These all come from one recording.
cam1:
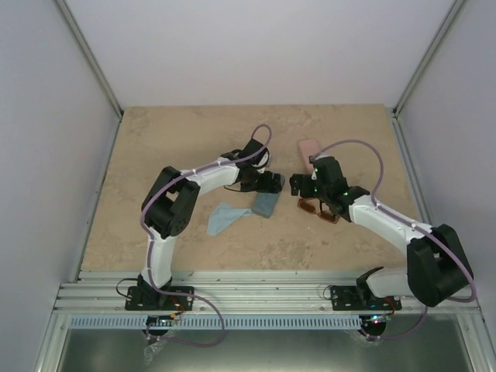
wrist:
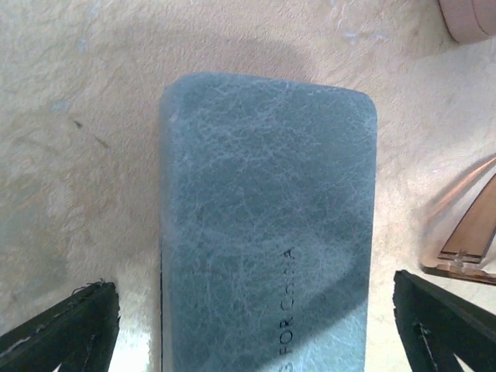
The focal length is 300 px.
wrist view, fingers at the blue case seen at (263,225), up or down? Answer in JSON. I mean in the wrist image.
{"estimate": "up"}

